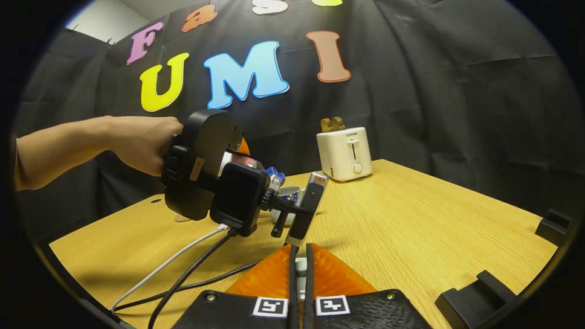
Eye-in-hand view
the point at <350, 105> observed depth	72.8 cm
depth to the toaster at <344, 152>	51.0 cm
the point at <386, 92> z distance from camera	68.5 cm
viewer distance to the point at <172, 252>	26.1 cm
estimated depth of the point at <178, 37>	68.4 cm
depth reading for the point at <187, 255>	24.6 cm
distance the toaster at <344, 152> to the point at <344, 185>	10.2 cm
